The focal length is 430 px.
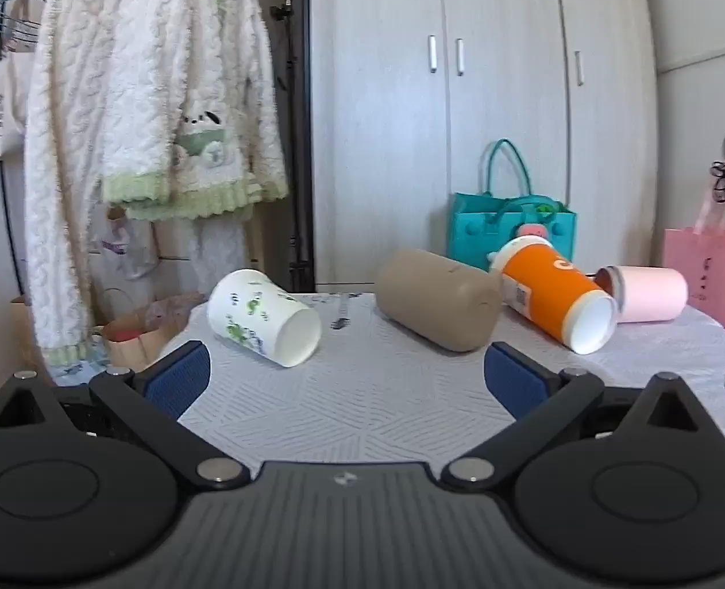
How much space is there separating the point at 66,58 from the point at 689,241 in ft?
5.024

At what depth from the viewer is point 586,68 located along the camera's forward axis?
0.965 meters

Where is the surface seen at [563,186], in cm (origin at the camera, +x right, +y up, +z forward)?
(56.3, 28.6, 107.4)

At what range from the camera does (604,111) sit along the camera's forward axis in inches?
39.63

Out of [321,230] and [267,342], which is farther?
[321,230]

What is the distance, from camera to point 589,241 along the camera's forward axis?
3.709 ft

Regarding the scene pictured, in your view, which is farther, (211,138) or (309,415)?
(211,138)

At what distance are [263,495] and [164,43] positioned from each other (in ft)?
2.450

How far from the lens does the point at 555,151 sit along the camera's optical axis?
1.042m

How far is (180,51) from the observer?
59.8cm

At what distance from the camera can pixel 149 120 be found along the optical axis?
57.6cm

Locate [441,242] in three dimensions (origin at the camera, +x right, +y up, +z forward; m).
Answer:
(0.209, 0.134, 1.113)

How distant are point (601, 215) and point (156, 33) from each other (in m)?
1.203

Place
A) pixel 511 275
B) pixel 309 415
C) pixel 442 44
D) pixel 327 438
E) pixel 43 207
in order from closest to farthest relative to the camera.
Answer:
pixel 327 438 < pixel 309 415 < pixel 511 275 < pixel 43 207 < pixel 442 44

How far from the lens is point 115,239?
111.9cm

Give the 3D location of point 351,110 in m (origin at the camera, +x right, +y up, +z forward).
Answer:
(-0.024, 0.456, 0.997)

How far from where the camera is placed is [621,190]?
108.5 centimetres

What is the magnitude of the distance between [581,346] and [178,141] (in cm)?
70.1

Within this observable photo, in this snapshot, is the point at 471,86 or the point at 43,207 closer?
the point at 43,207

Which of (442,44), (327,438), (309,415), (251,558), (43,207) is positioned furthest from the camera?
(442,44)

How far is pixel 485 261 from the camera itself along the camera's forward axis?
3.074 feet

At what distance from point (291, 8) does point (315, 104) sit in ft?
1.452

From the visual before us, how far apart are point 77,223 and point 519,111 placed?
43.61 inches
